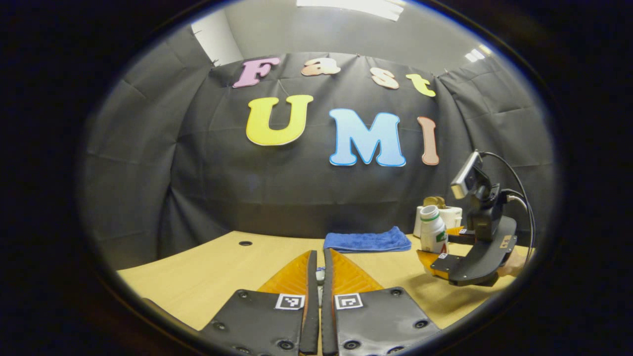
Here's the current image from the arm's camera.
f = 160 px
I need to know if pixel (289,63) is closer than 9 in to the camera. No
